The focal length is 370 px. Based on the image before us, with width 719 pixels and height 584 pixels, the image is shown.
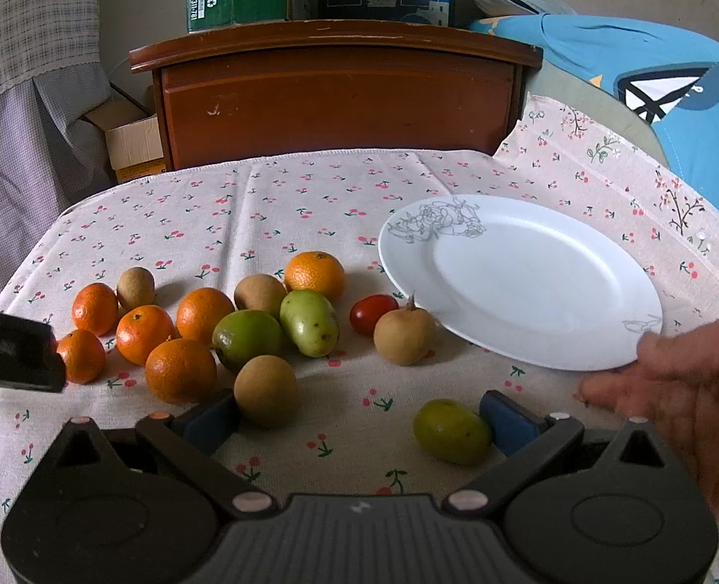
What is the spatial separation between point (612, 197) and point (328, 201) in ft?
0.915

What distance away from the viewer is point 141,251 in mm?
261

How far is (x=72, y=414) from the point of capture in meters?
0.137

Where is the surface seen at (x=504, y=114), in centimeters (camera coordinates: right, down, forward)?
(19.2, -23.8, 42.2)

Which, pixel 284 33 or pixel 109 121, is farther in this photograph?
pixel 109 121

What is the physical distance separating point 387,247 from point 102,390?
0.187 meters

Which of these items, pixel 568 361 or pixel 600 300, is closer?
pixel 568 361

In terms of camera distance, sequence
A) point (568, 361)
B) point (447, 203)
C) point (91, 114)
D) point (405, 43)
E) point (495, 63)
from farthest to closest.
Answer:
point (91, 114), point (495, 63), point (405, 43), point (447, 203), point (568, 361)

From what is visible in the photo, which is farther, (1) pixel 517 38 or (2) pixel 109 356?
(1) pixel 517 38

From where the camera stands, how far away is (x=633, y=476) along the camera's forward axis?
0.164 ft

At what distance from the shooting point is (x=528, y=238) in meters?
0.244

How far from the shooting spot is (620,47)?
0.760 feet

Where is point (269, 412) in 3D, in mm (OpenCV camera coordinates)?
(-35, 47, 134)

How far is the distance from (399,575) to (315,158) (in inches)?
16.55

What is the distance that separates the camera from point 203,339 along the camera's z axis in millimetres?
168

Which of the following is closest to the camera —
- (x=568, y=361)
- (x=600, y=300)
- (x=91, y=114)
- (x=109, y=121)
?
(x=568, y=361)

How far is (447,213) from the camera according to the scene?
10.21 inches

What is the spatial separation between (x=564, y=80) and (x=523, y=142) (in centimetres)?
10.3

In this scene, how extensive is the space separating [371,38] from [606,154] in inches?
10.82

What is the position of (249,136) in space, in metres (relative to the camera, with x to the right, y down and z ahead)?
(-0.130, -0.186, 0.396)

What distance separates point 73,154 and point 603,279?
26.68 inches

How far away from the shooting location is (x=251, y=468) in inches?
5.07

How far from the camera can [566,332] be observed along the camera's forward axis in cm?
16.8
